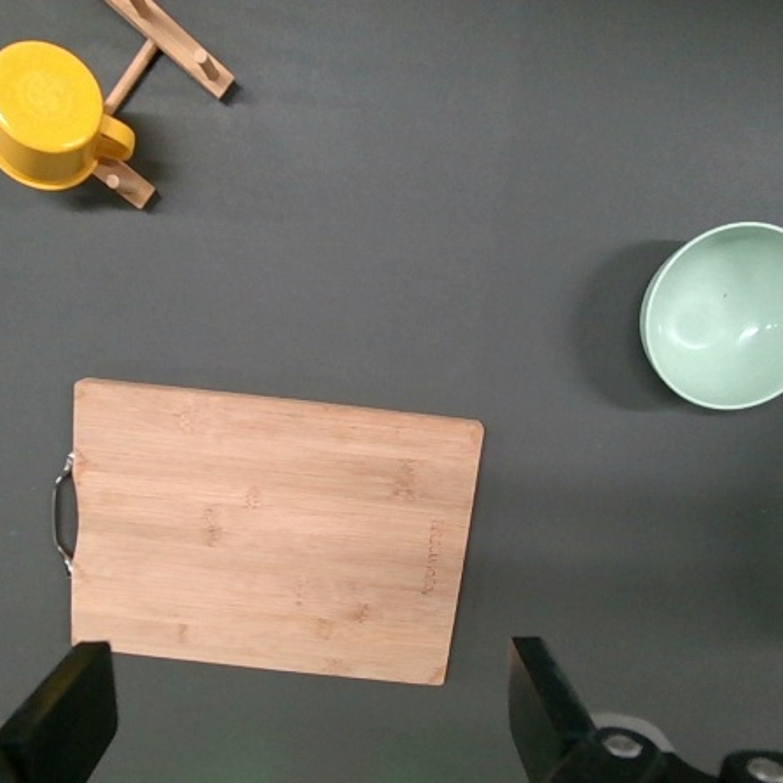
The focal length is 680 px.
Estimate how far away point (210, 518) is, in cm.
56.3
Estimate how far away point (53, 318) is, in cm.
54.0
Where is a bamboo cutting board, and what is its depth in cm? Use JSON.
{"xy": [278, 533], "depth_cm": 56.6}
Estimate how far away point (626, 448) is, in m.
0.561
